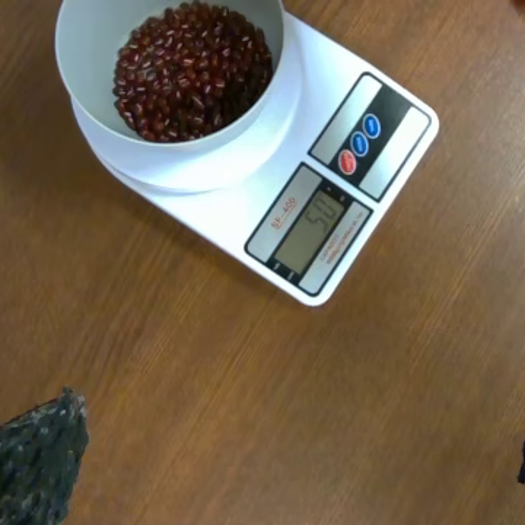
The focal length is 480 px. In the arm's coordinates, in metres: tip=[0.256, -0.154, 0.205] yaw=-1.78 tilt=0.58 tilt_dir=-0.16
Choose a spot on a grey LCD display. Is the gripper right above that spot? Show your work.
Grey LCD display: pixel (314, 226)
Going straight down, the gripper lands at: (320, 357)
Gap right in the image ≈ -0.004 m
Gap up in the image ≈ 0.083 m
Image right, in the arm's axes = (cos(yaw), sin(yaw)) = (cos(-1.78), sin(-1.78)) = (-0.208, -0.978)
Image up, in the arm's axes = (-sin(yaw), cos(yaw)) = (0.978, -0.208)
Move = gap right · image right + gap up · image up = -0.004 · (-0.208, -0.978) + 0.083 · (0.978, -0.208) = (0.082, -0.013) m
New position = tip + move = (0.256, -0.154) + (0.082, -0.013) = (0.338, -0.167) m
Length of the move = √(0.082² + (-0.013)²) = 0.083 m
Lined up (within 0.02 m)? 0.083 ≥ 0.02, so no
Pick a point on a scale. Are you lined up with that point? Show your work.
Scale: pixel (317, 166)
Going straight down, the gripper lands at: (320, 357)
Gap right in the image ≈ -0.003 m
Gap up in the image ≈ 0.121 m
Image right, in the arm's axes = (cos(yaw), sin(yaw)) = (cos(-1.78), sin(-1.78)) = (-0.208, -0.978)
Image up, in the arm's axes = (-sin(yaw), cos(yaw)) = (0.978, -0.208)
Move = gap right · image right + gap up · image up = -0.003 · (-0.208, -0.978) + 0.121 · (0.978, -0.208) = (0.119, -0.022) m
New position = tip + move = (0.256, -0.154) + (0.119, -0.022) = (0.375, -0.176) m
Length of the move = √(0.119² + (-0.022)²) = 0.121 m
Lined up (within 0.02 m)? 0.121 ≥ 0.02, so no
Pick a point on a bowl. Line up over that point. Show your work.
Bowl: pixel (96, 22)
Going straight down, the gripper lands at: (320, 357)
Gap right in the image ≈ -0.130 m
Gap up in the image ≈ 0.192 m
Image right, in the arm's axes = (cos(yaw), sin(yaw)) = (cos(-1.78), sin(-1.78)) = (-0.208, -0.978)
Image up, in the arm's axes = (-sin(yaw), cos(yaw)) = (0.978, -0.208)
Move = gap right · image right + gap up · image up = -0.130 · (-0.208, -0.978) + 0.192 · (0.978, -0.208) = (0.215, 0.087) m
New position = tip + move = (0.256, -0.154) + (0.215, 0.087) = (0.471, -0.067) m
Length of the move = √(0.215² + 0.087²) = 0.232 m
Lined up before the move (within 0.02 m)? 0.232 ≥ 0.02, so no
